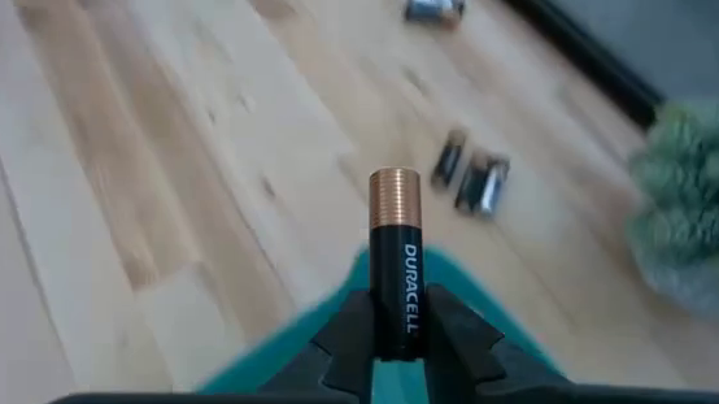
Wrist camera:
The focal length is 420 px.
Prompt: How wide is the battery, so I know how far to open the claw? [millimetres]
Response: approximately 12 mm

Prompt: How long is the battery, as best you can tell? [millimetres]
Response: approximately 47 mm

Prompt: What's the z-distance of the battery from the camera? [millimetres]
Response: approximately 100 mm

